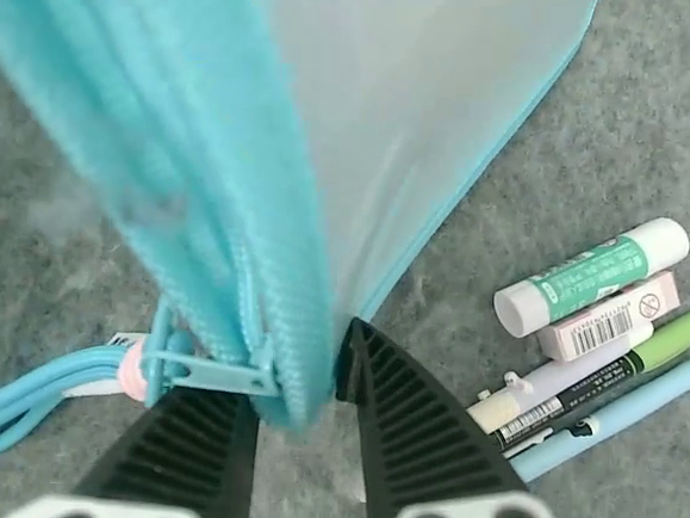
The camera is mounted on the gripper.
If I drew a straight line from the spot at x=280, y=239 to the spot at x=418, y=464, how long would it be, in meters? Approximately 0.04 m.
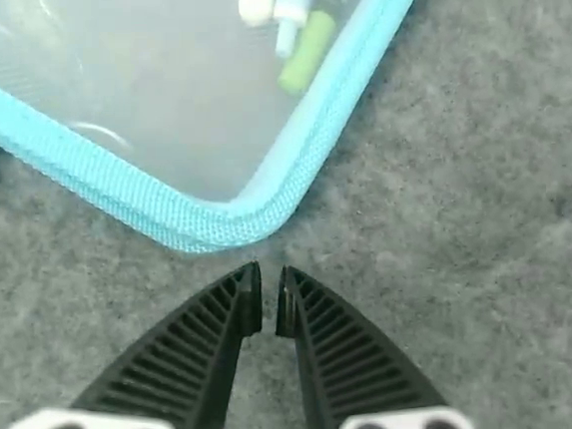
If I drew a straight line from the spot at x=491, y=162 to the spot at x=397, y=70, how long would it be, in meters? Approximately 0.04 m.
